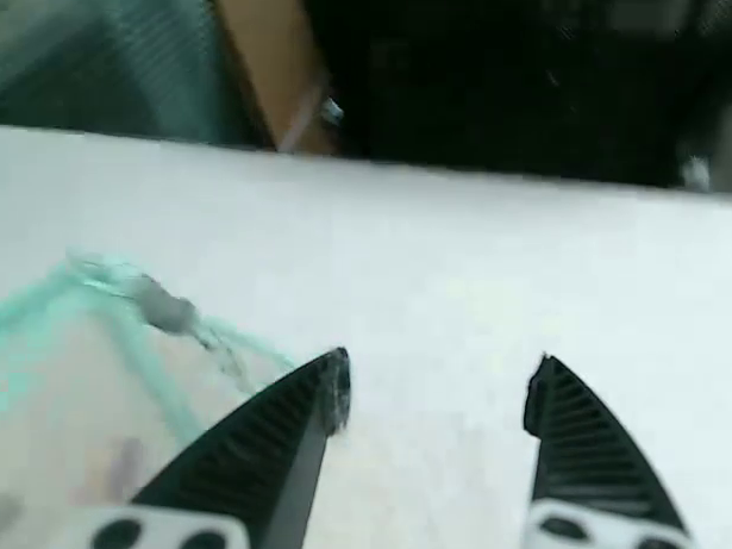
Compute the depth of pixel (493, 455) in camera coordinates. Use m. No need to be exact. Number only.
0.34
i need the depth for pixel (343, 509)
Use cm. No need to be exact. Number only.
32
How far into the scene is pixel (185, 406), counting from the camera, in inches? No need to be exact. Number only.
15
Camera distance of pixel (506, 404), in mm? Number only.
356
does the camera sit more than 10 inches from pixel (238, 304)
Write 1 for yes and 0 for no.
1
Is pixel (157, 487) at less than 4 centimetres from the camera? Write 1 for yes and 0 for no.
0
